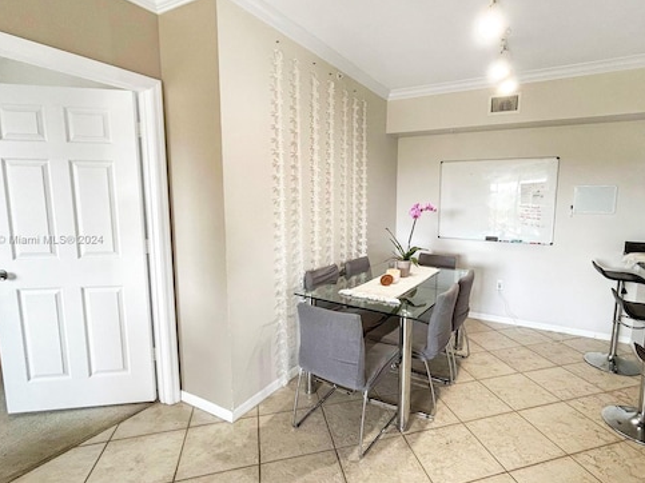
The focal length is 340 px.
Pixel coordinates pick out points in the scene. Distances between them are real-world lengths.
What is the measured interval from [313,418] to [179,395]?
96cm

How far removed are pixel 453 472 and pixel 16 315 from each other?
8.77 feet

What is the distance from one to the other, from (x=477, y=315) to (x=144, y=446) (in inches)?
133

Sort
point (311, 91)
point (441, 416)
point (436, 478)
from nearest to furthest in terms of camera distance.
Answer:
point (436, 478) → point (441, 416) → point (311, 91)

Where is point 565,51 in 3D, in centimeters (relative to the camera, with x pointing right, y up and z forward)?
(195, 152, 249)

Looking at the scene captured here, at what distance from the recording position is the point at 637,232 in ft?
9.45

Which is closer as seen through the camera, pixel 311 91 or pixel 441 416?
pixel 441 416

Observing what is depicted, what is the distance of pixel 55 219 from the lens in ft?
7.33

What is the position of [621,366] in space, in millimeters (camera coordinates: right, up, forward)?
(2515, -1048, 2562)

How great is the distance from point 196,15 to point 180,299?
5.69ft

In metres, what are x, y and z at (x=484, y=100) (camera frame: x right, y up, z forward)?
(1.64, 1.42, 3.22)

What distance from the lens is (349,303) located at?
218cm

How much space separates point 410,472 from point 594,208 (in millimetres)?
3006

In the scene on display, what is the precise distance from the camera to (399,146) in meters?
4.12

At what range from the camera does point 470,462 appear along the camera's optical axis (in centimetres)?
175

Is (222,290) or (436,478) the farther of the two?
(222,290)

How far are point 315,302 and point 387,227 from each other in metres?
1.90

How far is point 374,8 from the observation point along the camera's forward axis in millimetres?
2121

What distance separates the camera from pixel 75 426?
228 centimetres

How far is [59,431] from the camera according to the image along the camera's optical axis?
2.23 metres

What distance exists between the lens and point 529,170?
332 cm

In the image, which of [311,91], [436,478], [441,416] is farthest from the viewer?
[311,91]

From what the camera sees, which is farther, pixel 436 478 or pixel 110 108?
pixel 110 108
